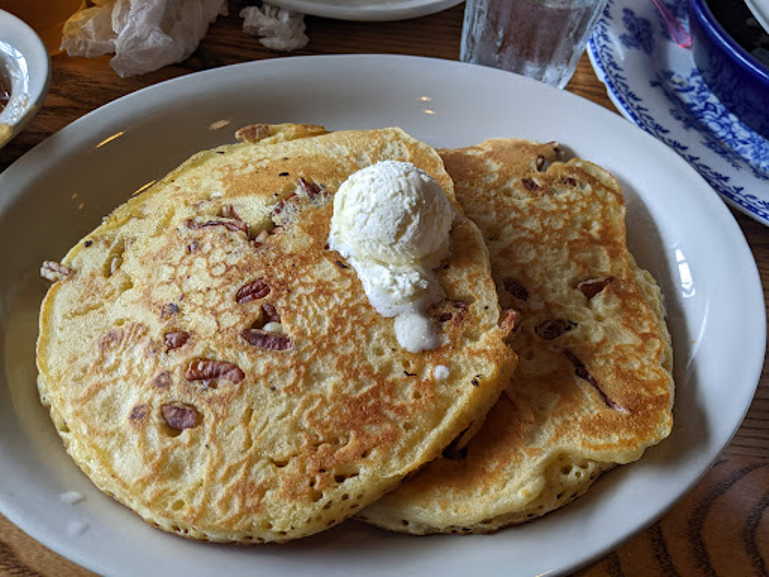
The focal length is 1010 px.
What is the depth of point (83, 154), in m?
0.404
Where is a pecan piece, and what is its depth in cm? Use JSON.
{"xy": [592, 382], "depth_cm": 34.1}
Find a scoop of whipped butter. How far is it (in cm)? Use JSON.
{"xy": [395, 244], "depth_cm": 34.4}
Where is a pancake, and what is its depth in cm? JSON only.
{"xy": [259, 346], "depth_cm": 33.4}
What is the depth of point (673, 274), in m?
0.394
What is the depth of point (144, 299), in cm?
35.1
